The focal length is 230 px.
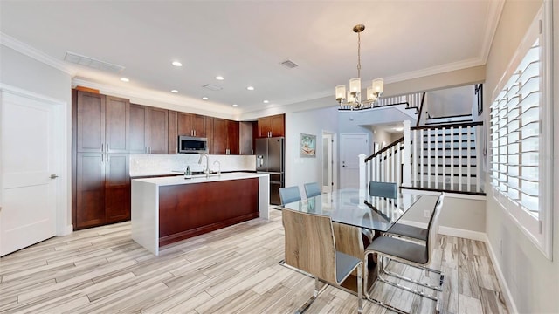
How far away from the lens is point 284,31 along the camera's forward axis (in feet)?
8.16

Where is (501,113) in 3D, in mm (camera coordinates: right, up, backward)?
(1877, 365, -1928)

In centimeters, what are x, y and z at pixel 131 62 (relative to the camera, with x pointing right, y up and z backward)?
(-214, 137, -330)

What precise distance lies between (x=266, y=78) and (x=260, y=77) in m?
0.13

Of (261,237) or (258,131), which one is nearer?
(261,237)

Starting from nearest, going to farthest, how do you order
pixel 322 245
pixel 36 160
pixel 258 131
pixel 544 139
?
1. pixel 544 139
2. pixel 322 245
3. pixel 36 160
4. pixel 258 131

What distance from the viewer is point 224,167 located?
258 inches

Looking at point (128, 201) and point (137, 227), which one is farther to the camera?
point (128, 201)

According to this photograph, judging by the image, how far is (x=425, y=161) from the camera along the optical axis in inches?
180

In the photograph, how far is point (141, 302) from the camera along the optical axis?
195cm

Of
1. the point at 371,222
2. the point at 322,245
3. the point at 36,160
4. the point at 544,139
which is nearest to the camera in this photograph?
the point at 544,139

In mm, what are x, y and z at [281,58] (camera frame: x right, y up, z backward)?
(30, 1367, -3148)

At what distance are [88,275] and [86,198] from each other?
2057 mm

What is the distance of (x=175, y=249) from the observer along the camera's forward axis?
3.02 m

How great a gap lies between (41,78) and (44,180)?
1442 millimetres

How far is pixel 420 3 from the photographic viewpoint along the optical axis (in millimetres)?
2043

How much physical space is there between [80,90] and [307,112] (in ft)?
15.7

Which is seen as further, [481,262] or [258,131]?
[258,131]

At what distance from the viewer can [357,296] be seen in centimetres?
201

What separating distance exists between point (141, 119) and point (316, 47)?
3.83 meters

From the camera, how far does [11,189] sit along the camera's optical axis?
292 centimetres

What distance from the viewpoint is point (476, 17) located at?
2.24 metres

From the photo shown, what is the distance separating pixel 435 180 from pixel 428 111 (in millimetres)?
3683
